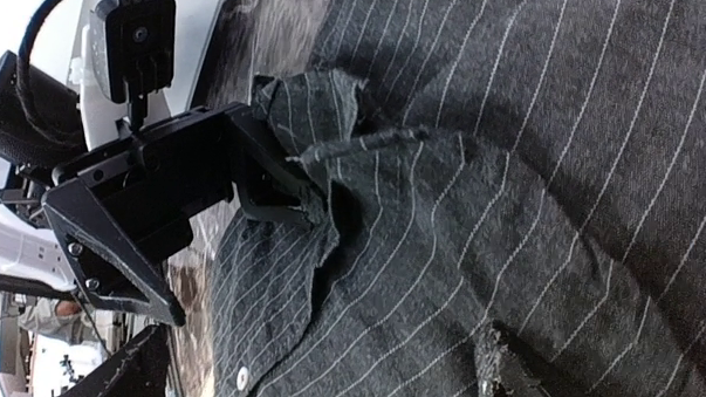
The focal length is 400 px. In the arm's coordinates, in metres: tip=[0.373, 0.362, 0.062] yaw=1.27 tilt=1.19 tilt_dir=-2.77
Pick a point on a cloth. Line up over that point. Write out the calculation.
Cloth: at (493, 111)
Going straight down, the gripper lands at: (425, 336)
Offset right in the image ~ 0.031 m
Offset up in the image ~ 0.066 m
Image right, in the arm's axes = (cos(yaw), sin(yaw)) = (cos(1.27), sin(1.27)) = (0.296, 0.955)
Image up, in the arm's axes = (-sin(yaw), cos(yaw)) = (-0.955, 0.296)
Move = offset right * image right + offset up * image up = 0.031 * (0.296, 0.955) + 0.066 * (-0.955, 0.296) = (-0.054, 0.049) m
New position = tip + move = (0.373, 0.362) + (-0.054, 0.049) = (0.319, 0.411) m
Length of the move = sqrt((-0.054)**2 + 0.049**2) = 0.073 m
Already lined up (within 0.02 m)? 0.073 >= 0.02, so no
